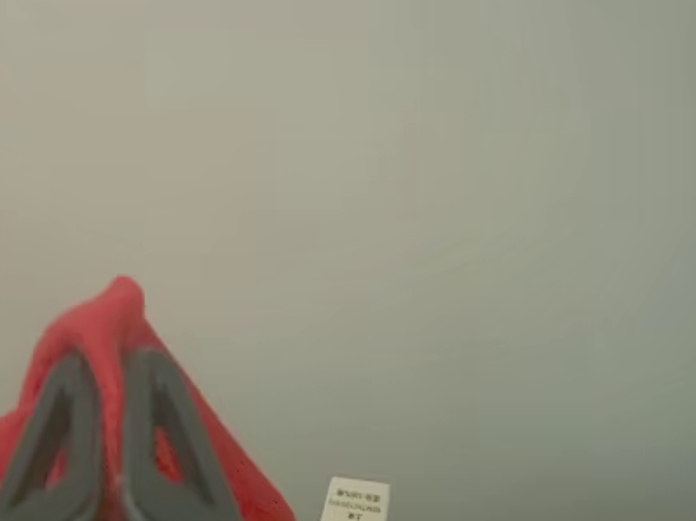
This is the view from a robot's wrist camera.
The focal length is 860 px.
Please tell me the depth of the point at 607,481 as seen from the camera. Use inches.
roughly 17.8 in

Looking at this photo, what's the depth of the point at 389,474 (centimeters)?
roughly 45.6 cm

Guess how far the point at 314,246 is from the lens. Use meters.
roughly 0.412 m

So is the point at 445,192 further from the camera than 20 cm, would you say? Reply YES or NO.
YES

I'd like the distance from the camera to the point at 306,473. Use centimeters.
roughly 45.8 cm

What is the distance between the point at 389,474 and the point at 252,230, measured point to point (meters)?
roughly 0.151 m

